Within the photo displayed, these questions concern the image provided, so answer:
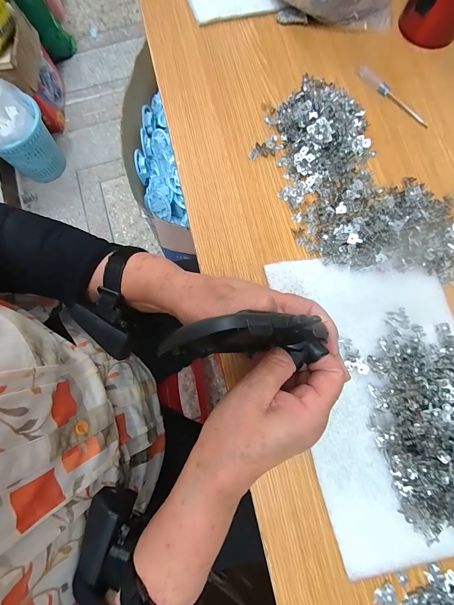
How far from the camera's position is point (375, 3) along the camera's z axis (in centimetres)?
37.2

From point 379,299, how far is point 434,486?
18.0cm

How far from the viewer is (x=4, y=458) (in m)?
0.187

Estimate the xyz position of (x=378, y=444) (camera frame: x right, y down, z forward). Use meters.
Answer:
(0.149, 0.141, 0.267)

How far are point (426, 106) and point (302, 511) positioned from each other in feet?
1.706

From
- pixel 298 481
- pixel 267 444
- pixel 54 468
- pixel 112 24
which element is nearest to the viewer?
pixel 267 444

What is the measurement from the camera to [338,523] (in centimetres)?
25.5

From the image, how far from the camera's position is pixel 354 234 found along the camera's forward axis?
11.63 inches

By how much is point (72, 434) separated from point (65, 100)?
1.893m

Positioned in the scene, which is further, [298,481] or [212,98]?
[212,98]

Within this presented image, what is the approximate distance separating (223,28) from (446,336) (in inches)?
20.35

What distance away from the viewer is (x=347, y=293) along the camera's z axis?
29.9 cm

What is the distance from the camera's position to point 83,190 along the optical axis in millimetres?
1259

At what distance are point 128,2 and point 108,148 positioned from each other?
1.216 m

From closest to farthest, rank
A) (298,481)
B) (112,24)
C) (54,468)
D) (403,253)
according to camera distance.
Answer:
1. (54,468)
2. (298,481)
3. (403,253)
4. (112,24)

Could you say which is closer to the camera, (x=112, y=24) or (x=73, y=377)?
(x=73, y=377)

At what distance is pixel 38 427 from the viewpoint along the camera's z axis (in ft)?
0.705

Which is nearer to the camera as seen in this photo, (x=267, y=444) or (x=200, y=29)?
(x=267, y=444)

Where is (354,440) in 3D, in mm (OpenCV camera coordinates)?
(127, 137, 268)

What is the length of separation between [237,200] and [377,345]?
228mm

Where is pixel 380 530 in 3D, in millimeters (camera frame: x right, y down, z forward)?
(144, 215, 254)

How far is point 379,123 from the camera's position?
1.162ft

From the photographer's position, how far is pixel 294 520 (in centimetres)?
26.3
